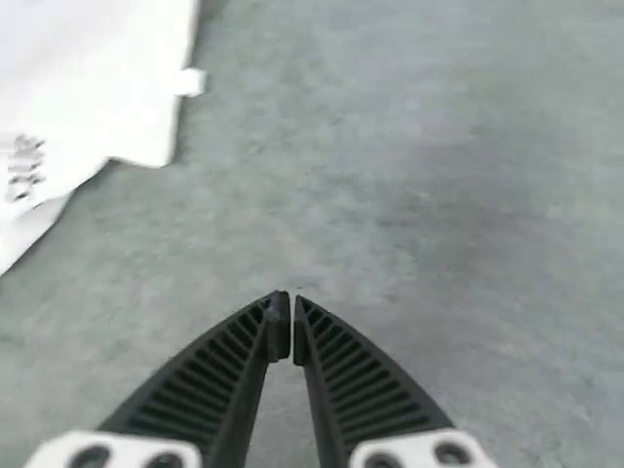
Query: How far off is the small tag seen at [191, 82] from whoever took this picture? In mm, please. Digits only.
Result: 274
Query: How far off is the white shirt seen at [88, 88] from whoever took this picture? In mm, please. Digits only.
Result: 262
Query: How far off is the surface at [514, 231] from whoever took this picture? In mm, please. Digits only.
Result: 320
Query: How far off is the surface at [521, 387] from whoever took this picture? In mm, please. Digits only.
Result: 326
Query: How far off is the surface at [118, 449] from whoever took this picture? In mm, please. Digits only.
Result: 70
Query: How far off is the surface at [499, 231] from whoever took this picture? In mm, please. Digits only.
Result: 318
